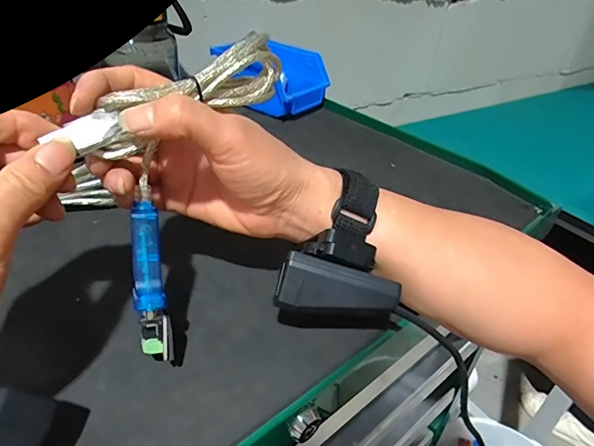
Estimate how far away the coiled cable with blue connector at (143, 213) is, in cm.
24.8
